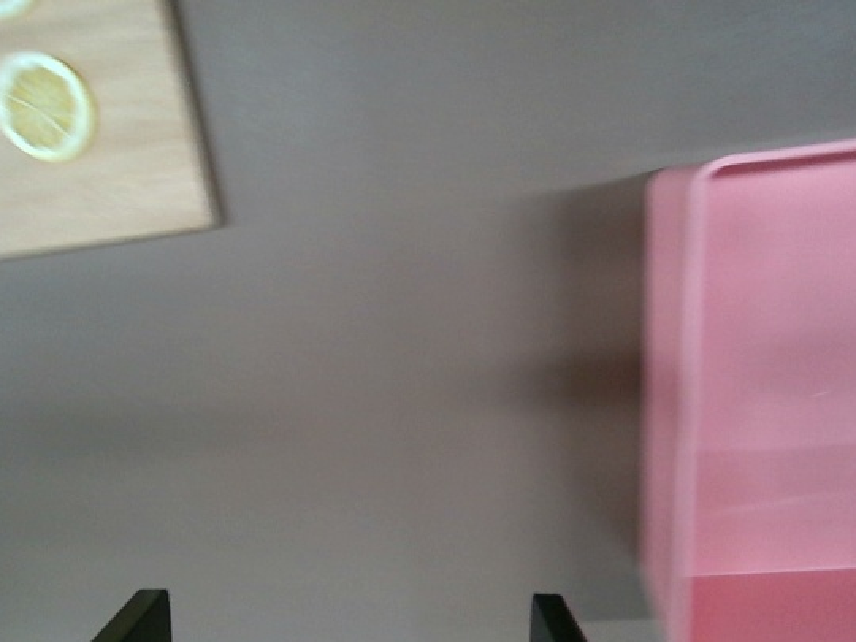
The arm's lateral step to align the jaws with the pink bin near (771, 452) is 27 cm right.
